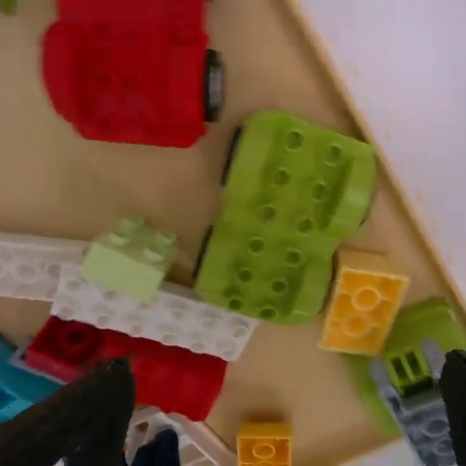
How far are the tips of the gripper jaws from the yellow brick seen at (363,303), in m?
0.092m

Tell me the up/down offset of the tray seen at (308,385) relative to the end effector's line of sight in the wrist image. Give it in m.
Down by 0.113m

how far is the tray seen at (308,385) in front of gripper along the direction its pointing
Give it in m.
0.099m

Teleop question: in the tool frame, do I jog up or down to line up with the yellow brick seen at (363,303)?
Down

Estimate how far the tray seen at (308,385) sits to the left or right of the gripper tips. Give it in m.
Right by 0.013m

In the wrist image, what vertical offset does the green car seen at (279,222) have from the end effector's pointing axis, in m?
Up by 0.007m

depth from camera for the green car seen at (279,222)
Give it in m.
0.160m

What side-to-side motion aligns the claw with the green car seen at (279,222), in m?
Left by 0.003m

